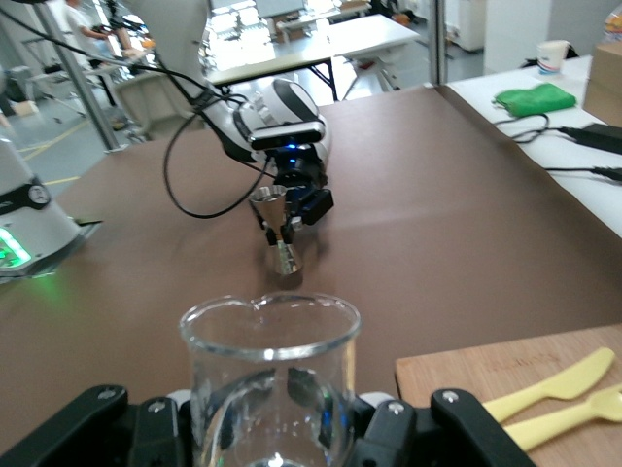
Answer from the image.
Prompt: What's the length of the vector from the jigger at (276,228) to the board at (486,376)? Roughly is fine.
Response: 297 millimeters

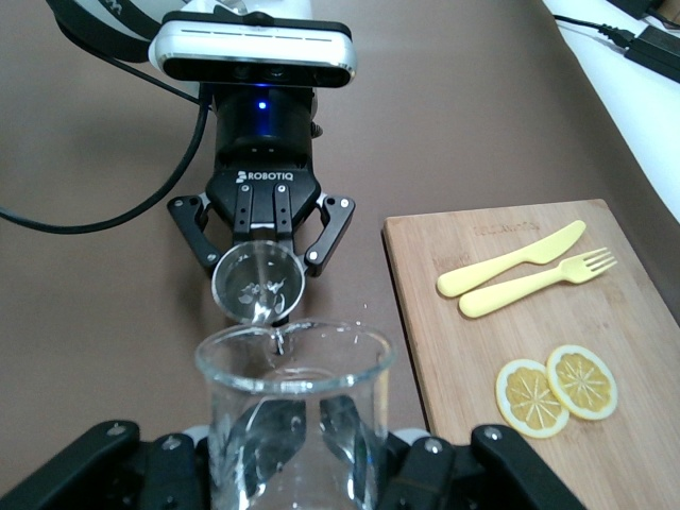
Prompt: What's the length of the vector from the jigger at (259,282) to the point at (364,70)? Roughly is fine.
Response: 412 millimeters

